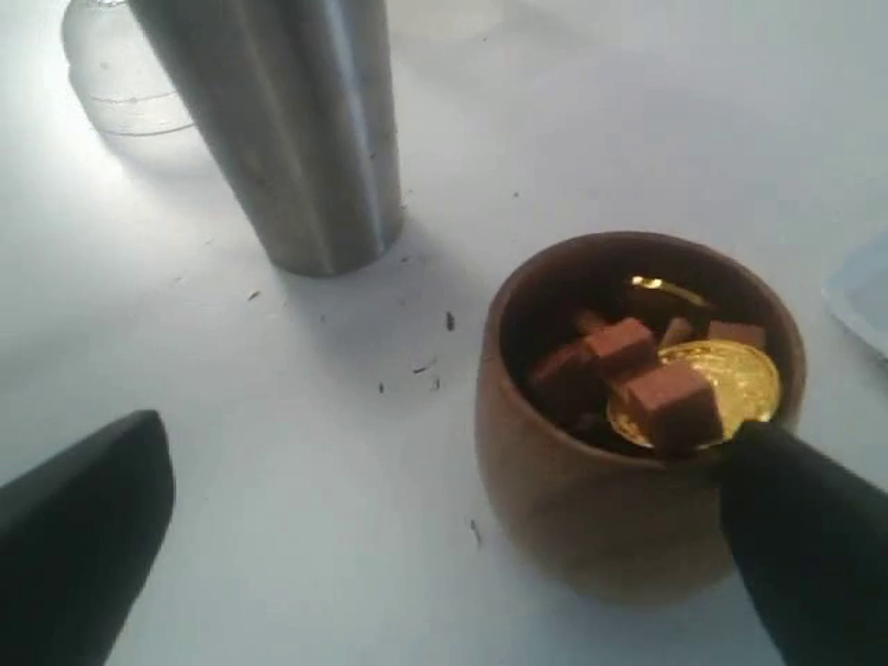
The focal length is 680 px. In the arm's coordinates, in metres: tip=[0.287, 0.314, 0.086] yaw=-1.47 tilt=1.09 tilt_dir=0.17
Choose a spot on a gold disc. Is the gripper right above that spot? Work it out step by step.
Gold disc: at (741, 372)
Going straight down, the gripper lands at: (478, 633)
Error right in the image ≈ 0.058 m
Error up in the image ≈ 0.025 m
Image right, in the arm's axes = (cos(yaw), sin(yaw)) = (cos(-1.47), sin(-1.47)) = (0.101, -0.995)
Image up, in the arm's axes = (-sin(yaw), cos(yaw)) = (0.995, 0.101)
Move = error right * image right + error up * image up = 0.058 * (0.101, -0.995) + 0.025 * (0.995, 0.101) = (0.031, -0.055) m
New position = tip + move = (0.287, 0.314) + (0.031, -0.055) = (0.318, 0.259) m
Distance to move = sqrt(0.031^2 + (-0.055)^2) = 0.063 m
Lined up (within 0.02 m)? 0.063 >= 0.02, so no
